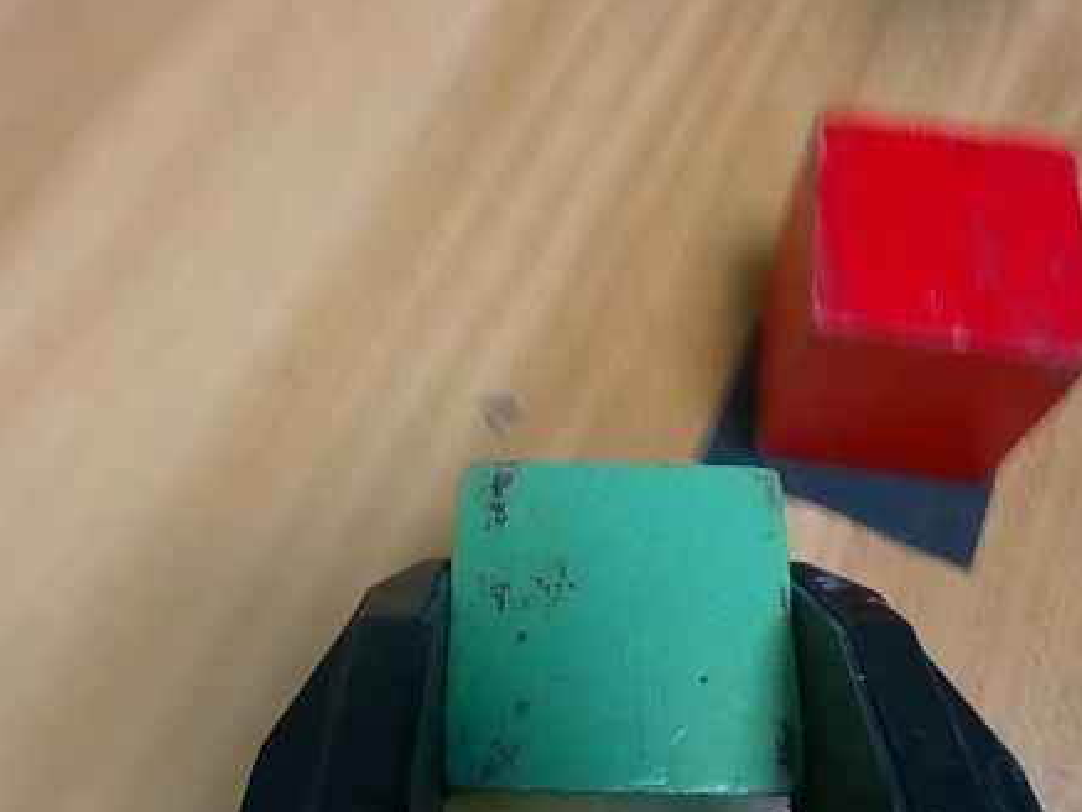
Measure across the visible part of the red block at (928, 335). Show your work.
Actual size ≈ 5.2 cm
Opposite edges: (911, 470), (954, 131)
Size in pixels = √((954 - 911)² + (470 - 131)²) = 342 px
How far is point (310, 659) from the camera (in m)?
0.154
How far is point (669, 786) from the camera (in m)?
0.104
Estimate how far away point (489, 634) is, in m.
0.110
